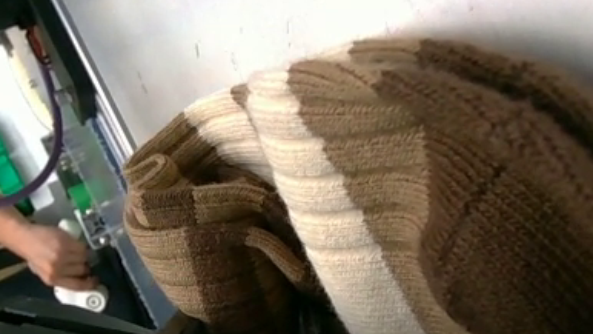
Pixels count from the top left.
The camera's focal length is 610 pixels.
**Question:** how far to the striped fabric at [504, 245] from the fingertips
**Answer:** 89 mm.

